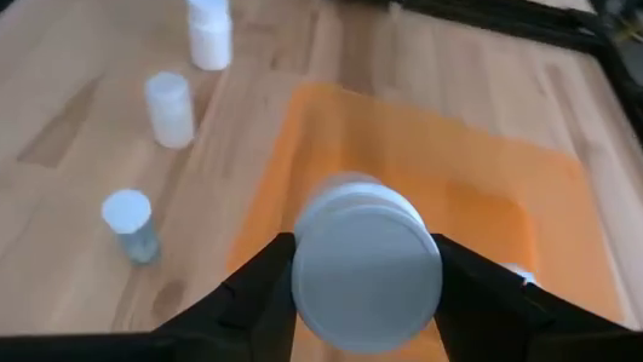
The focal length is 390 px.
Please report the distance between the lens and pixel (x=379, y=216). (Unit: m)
Approx. 0.090 m

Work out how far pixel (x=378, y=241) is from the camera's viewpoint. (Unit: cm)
Approx. 9.0 cm

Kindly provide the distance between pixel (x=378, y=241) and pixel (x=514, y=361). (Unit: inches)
Approx. 1.4 in

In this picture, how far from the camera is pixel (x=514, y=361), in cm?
Approx. 6.3 cm

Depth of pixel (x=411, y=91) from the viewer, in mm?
Approx. 441 mm

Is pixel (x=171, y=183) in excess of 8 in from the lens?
Yes

